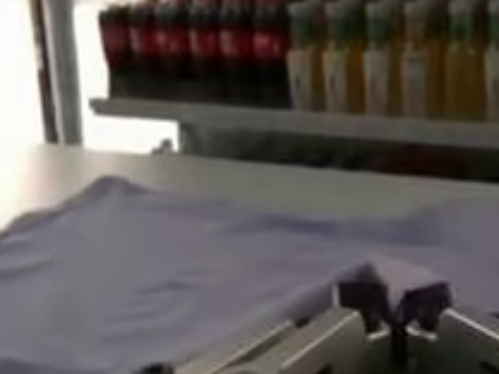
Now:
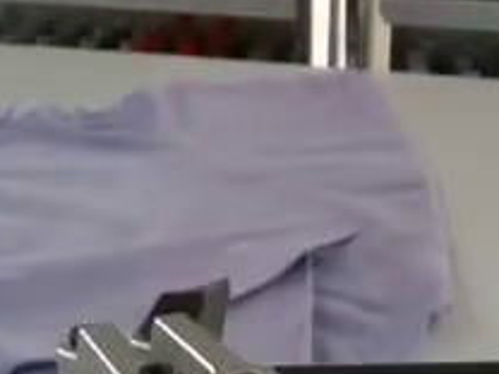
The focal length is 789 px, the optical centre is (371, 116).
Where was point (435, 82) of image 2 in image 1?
out of view
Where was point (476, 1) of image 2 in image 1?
out of view
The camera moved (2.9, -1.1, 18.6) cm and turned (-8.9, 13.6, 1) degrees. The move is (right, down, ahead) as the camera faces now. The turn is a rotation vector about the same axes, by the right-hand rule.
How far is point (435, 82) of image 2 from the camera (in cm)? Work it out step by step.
Match in image 1: out of view, so can't triangulate
Estimated depth ≈ 56.7 cm
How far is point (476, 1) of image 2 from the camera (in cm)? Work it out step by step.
Match in image 1: out of view, so can't triangulate
Estimated depth ≈ 103.8 cm
